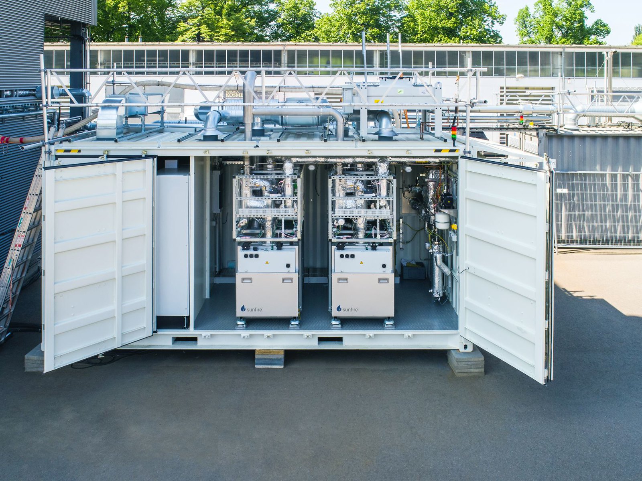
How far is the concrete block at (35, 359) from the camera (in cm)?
827.3
